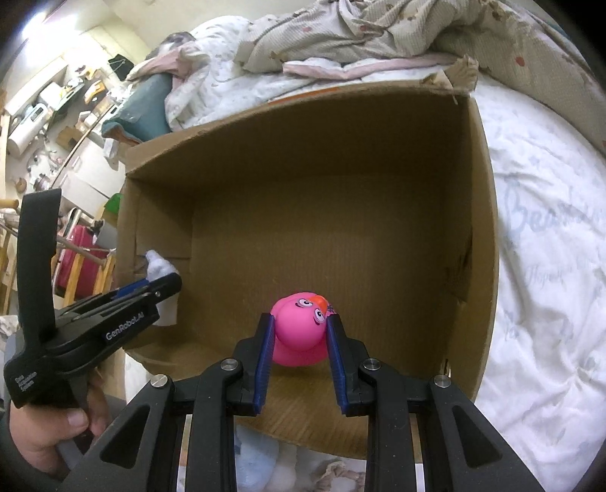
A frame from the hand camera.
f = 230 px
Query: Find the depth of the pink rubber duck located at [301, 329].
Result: I'd estimate 115 mm.
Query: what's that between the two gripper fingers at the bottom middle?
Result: a pink rubber duck
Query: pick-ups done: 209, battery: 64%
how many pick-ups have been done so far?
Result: 209 pick-ups have been done so far.
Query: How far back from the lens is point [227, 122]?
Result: Somewhere near 116 mm.
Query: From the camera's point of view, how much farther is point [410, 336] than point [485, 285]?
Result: Point [410, 336] sits 93 mm further back.
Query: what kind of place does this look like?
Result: it looks like a cluttered room in a home, with rumpled bedding in view.
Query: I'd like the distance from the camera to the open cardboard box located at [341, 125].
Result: Approximately 116 mm.
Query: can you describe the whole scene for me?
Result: a gripper is holding a pink rubber duck over an open cardboard box, with a white bottle-like item near the box's left side. the box sits on white bedding, with a patterned blanket bunched up behind it. a hand holds a black handheld device at the left, and there's a cluttered area in the background.
